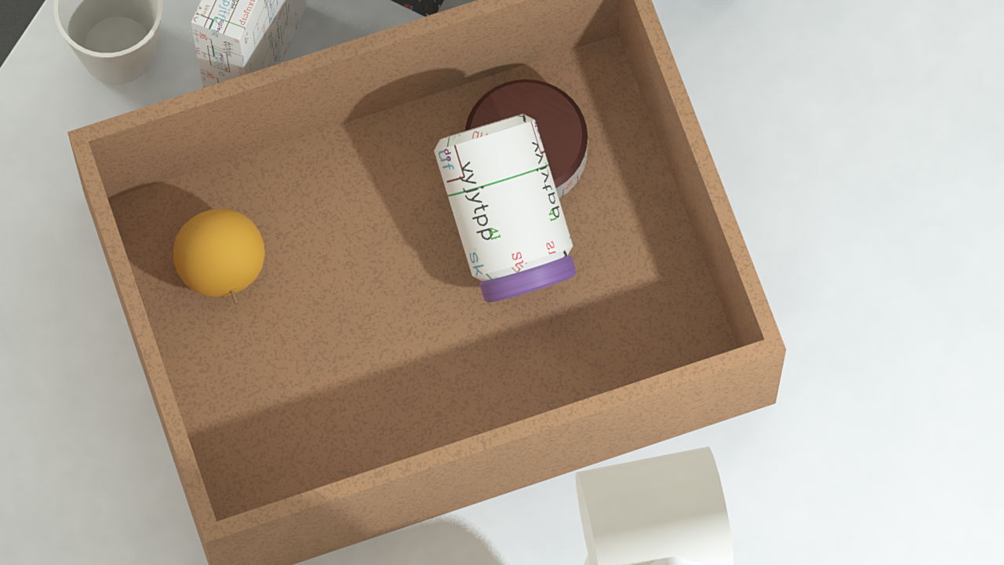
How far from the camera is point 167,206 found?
3.039m

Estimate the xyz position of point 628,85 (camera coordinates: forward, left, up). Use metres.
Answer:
(3.068, -0.088, 0.137)

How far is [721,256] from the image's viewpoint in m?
2.950

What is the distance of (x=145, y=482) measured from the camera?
2979mm

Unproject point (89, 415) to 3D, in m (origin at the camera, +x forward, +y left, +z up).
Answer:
(2.994, 0.281, -0.091)

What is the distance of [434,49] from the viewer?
2988mm

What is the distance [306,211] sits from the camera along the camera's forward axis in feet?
9.968

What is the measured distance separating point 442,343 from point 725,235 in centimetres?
22.5

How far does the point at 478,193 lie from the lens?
115.74 inches

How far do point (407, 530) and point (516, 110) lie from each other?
0.985ft

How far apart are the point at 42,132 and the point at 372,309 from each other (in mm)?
266

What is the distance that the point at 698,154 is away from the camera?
115.22 inches

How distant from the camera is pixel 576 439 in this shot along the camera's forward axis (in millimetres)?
2911

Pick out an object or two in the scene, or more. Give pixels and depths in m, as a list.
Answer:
- cup (111,35): 3.079 m

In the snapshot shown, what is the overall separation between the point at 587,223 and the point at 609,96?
9.5cm
